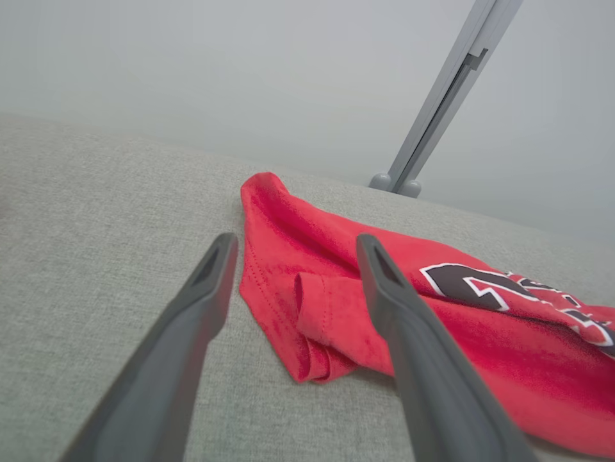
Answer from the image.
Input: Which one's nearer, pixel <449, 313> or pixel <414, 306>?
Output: Pixel <414, 306>, I think.
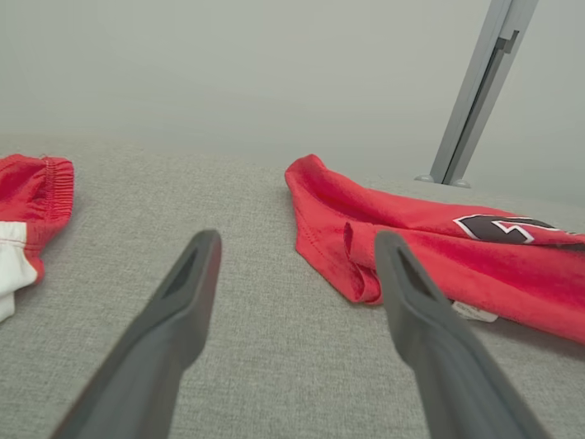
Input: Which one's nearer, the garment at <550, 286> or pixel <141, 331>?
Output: Pixel <141, 331>, I think.
